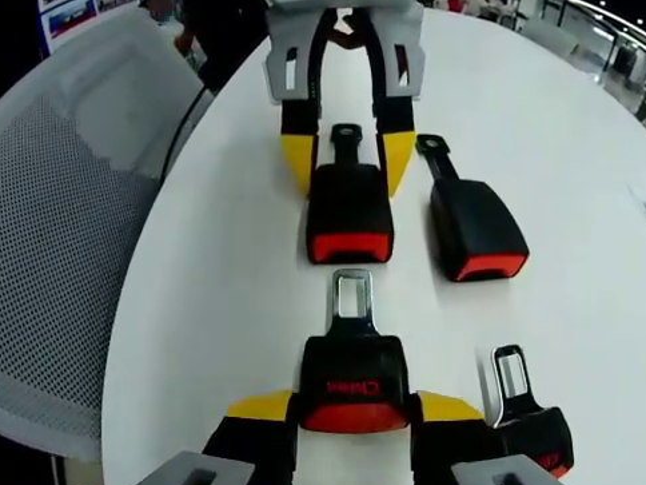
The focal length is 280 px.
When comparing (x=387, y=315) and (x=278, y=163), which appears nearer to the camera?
(x=387, y=315)

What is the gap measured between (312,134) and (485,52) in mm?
644

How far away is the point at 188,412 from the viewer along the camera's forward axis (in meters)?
0.130

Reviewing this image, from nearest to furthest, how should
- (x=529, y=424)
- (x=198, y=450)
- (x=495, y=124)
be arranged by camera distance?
(x=529, y=424), (x=198, y=450), (x=495, y=124)

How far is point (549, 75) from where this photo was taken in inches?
17.90

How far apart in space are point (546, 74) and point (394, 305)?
2.523ft

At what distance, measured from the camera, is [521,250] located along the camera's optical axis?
0.141m

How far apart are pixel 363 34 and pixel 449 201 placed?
0.126 metres

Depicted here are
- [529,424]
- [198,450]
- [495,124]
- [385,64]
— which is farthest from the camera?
[495,124]

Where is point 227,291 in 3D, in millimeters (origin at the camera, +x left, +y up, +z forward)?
(62, -31, 175)

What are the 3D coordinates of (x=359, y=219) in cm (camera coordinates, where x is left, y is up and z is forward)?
(-2.1, 1.3, 16.0)

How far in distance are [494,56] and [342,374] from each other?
73.7 centimetres

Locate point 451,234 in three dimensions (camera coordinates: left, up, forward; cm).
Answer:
(-7.7, 0.5, 15.9)

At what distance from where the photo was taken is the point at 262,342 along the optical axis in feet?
0.507

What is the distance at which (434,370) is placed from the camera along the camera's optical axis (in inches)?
5.40

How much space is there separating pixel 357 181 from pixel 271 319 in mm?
103

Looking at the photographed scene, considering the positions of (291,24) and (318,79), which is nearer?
(291,24)

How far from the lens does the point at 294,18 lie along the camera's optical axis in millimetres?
128

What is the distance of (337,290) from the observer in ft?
0.547

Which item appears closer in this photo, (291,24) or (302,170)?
(291,24)

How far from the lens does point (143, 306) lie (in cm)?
17.1

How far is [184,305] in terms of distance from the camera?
6.72 inches

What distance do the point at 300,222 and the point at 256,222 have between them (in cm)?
3.3
